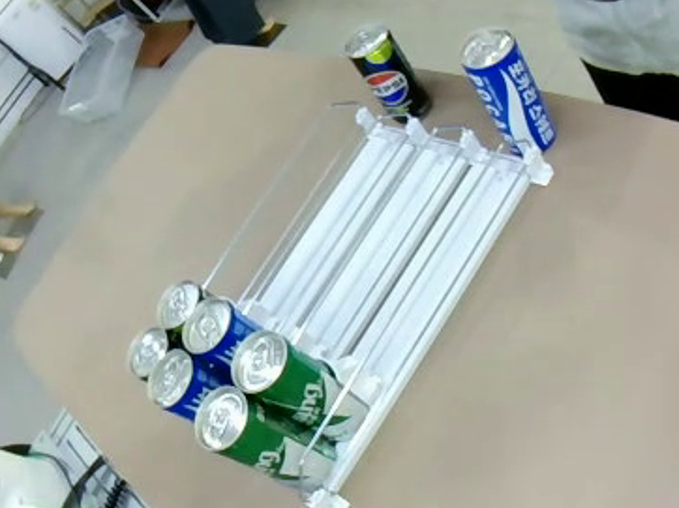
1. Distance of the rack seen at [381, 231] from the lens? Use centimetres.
Its depth is about 69.6 centimetres.
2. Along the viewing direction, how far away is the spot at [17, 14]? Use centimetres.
That's 377.5 centimetres.
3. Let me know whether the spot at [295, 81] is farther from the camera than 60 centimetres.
yes
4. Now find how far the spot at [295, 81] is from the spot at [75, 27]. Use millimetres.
Roughly 3665 millimetres.
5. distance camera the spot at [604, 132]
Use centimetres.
I'd say 62.0 centimetres.
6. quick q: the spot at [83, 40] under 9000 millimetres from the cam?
yes
